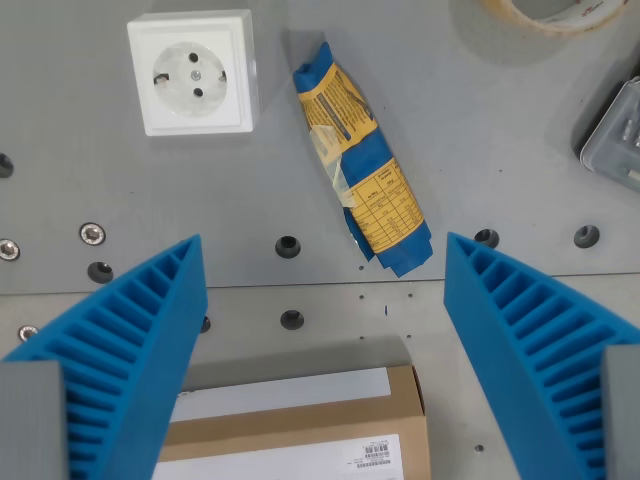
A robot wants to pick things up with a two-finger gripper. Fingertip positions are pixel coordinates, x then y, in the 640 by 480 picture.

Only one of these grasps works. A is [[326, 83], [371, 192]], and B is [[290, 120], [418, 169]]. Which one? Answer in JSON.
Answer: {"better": "B", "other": "too_narrow"}

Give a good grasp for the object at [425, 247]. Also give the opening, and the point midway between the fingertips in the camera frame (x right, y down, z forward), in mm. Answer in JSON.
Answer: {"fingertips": [[317, 183], [406, 140]], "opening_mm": 65, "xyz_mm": [25, -55, 396]}

